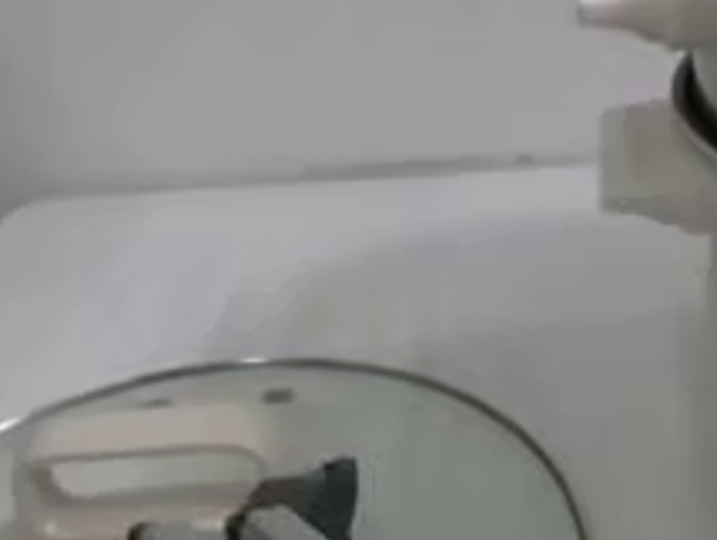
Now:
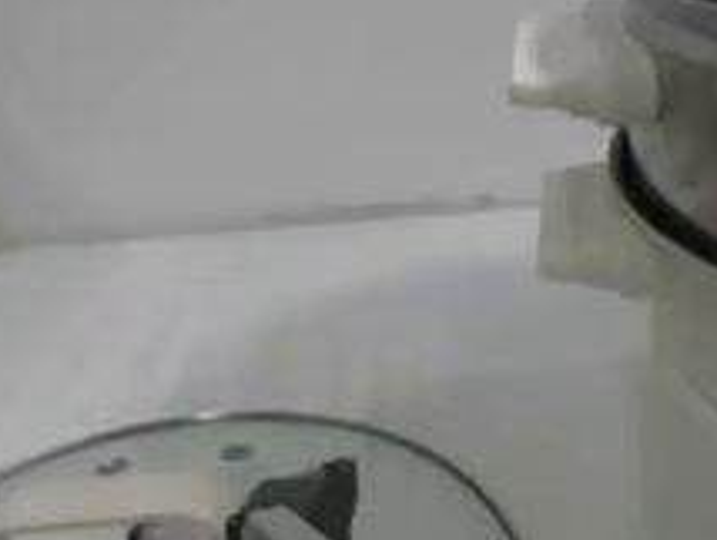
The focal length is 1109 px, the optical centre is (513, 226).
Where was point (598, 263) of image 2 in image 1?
[662, 196]
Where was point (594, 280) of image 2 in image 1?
[657, 212]
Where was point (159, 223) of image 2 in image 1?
[196, 174]
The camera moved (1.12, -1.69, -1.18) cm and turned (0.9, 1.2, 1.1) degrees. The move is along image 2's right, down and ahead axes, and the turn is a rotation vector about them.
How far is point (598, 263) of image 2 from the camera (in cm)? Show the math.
Same point in image 1: (662, 196)
Lens distortion: small
With the camera's turn undone = (662, 196) rotated by (-0.9, -1.2, -1.1) degrees = (638, 211)
Shift in y = 211 − 263 = -52 px
Pixels from centre = 211 − 226 = -15 px
Depth = (focal length × move down − pixels from centre × move ahead) / shift = (1109 × (-1.69) − (-15) × (-1.18)) / (-52) = (-1874.21 − 17.7) / (-52) = -1891.91 / (-52) = 36.4 cm
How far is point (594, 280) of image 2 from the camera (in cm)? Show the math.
Same point in image 1: (657, 212)
Lens distortion: small
With the camera's turn undone = (657, 212) rotated by (-0.9, -1.2, -1.1) degrees = (633, 227)
Shift in y = 227 − 280 = -53 px
Pixels from centre = 227 − 226 = 1 px
Depth = (focal length × move down − pixels from centre × move ahead) / shift = (1109 × (-1.69) − 1 × (-1.18)) / (-53) = (-1874.21 − (-1.18)) / (-53) = -1873.03 / (-53) = 35.3 cm
